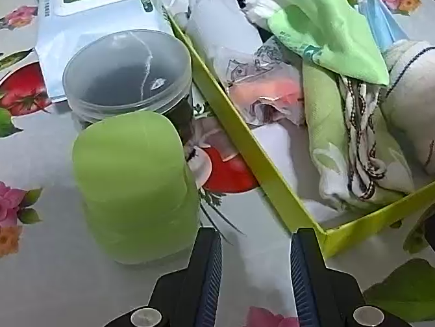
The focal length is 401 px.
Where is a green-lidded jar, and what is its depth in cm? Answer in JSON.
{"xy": [132, 185], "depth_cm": 14.9}
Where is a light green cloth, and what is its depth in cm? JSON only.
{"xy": [333, 22], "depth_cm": 21.2}
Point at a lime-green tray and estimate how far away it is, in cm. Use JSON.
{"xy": [385, 217], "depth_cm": 18.9}
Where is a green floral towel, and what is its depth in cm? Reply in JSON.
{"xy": [333, 133], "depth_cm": 20.3}
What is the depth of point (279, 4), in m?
0.255
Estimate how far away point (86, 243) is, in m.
0.194
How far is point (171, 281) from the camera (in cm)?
9.6
